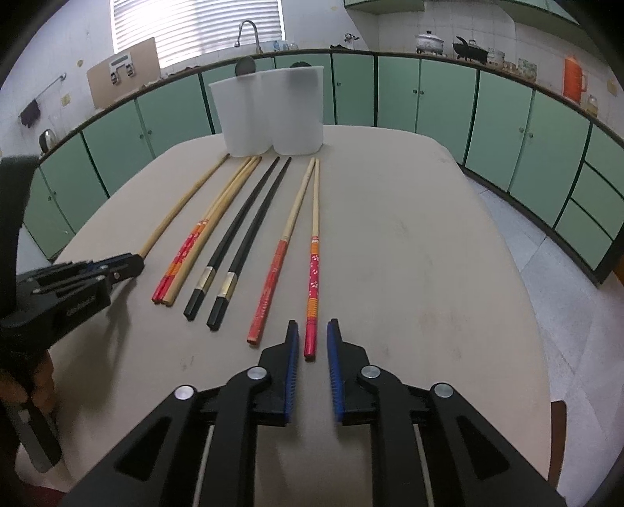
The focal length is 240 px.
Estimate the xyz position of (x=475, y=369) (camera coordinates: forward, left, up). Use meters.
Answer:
(0.098, -0.088, -0.056)

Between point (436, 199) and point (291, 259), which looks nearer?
point (291, 259)

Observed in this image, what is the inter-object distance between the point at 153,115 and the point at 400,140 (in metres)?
1.513

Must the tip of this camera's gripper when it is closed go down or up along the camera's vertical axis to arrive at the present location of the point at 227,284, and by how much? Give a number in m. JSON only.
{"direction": "up", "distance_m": 0.024}

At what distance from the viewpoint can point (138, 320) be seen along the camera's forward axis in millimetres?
135

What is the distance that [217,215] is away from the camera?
205mm

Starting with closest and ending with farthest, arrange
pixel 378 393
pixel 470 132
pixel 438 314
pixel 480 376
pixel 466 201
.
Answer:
pixel 378 393 → pixel 480 376 → pixel 438 314 → pixel 466 201 → pixel 470 132

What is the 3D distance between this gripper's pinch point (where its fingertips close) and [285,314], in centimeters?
1.9

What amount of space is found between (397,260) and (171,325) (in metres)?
0.156

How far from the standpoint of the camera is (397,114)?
5.081 ft

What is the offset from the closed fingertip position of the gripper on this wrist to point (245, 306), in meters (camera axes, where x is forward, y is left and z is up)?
(0.011, 0.042, 0.011)

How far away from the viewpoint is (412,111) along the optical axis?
1.406 metres

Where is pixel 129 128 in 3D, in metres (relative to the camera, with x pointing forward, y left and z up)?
(0.981, 1.144, 0.857)

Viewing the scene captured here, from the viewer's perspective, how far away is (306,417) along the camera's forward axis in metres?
0.095

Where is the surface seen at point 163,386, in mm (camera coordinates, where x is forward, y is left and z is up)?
(104, 85, -69)

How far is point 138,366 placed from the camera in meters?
0.111

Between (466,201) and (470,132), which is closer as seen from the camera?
(466,201)

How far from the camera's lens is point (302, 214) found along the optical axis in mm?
199

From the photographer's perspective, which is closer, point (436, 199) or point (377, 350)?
point (377, 350)

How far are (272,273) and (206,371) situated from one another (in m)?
0.073

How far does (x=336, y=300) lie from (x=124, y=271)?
0.165m

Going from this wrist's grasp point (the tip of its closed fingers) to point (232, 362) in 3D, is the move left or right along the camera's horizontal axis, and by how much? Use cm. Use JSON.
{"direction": "left", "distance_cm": 4.3}

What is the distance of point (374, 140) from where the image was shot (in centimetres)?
32.6

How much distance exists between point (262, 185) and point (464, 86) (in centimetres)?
154.8

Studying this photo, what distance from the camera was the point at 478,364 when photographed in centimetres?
10.0

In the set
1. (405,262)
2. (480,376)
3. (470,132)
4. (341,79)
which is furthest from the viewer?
(341,79)

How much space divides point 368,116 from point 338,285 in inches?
83.64
